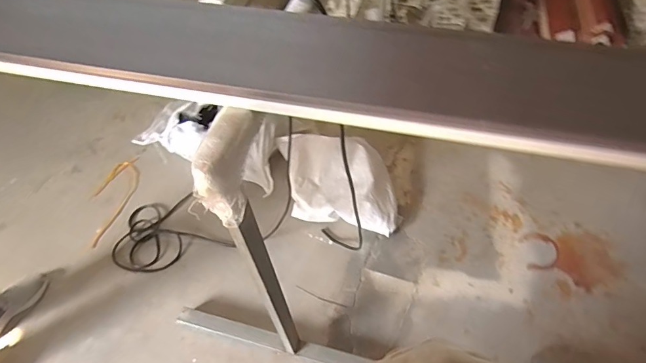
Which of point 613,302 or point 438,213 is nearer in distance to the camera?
point 613,302

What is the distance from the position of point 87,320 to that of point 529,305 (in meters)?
1.543

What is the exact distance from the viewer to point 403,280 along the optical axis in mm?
1452

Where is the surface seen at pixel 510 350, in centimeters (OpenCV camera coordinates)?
(61.2, 55.1, 133.2)

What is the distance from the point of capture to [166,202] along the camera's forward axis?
1.808 meters

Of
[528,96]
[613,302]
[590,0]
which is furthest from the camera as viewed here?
[590,0]

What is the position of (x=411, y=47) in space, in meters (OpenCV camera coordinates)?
(0.136, -0.206, 0.634)

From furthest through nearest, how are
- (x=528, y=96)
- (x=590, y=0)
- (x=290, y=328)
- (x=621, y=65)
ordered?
(x=590, y=0) > (x=290, y=328) > (x=528, y=96) > (x=621, y=65)

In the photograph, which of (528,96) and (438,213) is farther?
(438,213)

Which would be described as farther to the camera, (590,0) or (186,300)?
(590,0)

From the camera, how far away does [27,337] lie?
4.987 ft

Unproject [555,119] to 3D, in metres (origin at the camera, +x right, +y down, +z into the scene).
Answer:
(0.341, -0.091, 0.596)

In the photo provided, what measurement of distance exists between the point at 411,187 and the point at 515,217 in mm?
411

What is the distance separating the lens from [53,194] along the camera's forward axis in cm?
182.8

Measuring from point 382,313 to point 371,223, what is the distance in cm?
31.1

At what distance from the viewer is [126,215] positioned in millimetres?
1757

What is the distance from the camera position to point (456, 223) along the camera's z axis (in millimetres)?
1576

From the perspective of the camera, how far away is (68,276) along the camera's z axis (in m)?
1.644

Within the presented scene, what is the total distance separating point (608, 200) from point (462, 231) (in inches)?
22.69

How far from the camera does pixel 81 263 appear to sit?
165.9cm

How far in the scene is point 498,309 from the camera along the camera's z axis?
4.514 ft

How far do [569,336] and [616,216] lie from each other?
0.569m

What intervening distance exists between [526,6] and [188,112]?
1.696 metres
